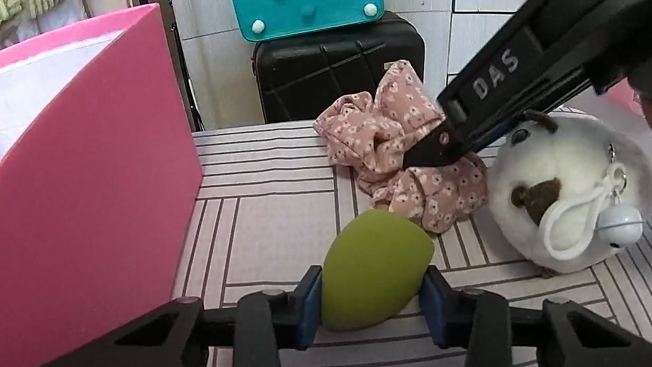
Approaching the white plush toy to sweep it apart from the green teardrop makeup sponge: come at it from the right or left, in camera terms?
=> left
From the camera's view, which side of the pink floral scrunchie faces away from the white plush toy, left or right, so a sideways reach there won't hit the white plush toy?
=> left
